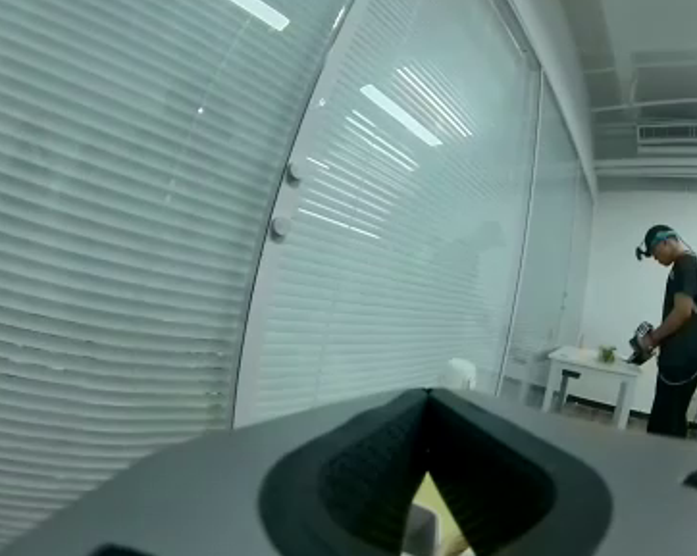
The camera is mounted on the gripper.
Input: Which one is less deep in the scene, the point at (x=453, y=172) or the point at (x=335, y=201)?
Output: The point at (x=335, y=201).
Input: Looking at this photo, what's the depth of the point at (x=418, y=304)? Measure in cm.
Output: 71.3 cm.
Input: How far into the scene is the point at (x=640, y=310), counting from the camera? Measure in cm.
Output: 174.3 cm.
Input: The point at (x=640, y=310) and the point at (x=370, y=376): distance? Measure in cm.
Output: 268.1 cm.
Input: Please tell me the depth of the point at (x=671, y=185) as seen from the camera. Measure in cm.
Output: 157.9 cm.
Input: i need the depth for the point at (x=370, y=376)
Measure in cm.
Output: 66.2 cm.
